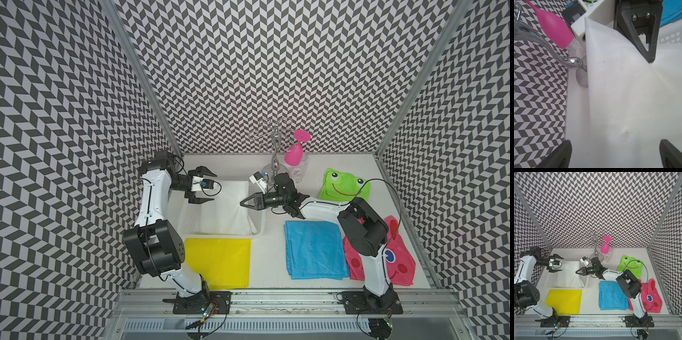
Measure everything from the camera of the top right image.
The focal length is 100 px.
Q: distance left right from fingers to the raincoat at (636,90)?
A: Right 38 millimeters.
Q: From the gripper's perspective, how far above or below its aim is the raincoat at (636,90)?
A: Up 23 millimeters.
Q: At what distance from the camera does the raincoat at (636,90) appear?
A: 126 millimeters.
